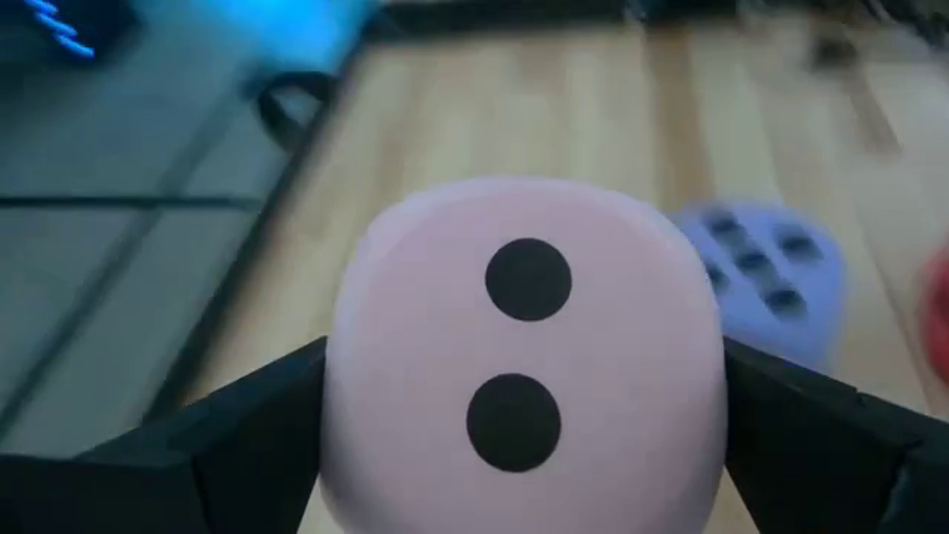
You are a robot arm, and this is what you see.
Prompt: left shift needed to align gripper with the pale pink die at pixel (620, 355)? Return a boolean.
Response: False

